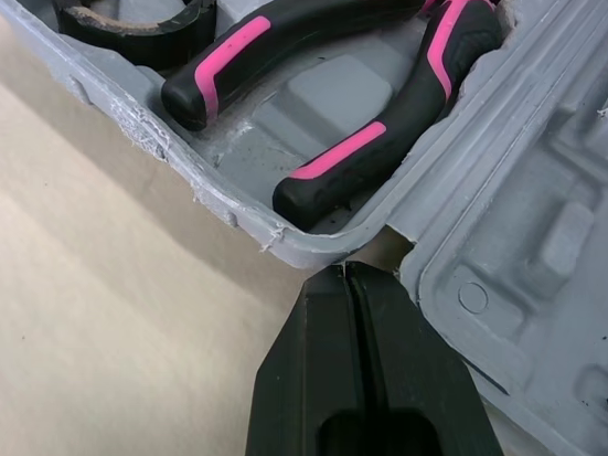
From where the picture was taken, pixel (x=168, y=244) is about 109 mm away.
From where the picture was taken, pixel (x=550, y=42) is about 133 mm away.
From where the picture was taken, pixel (x=43, y=34) is about 103 mm away.
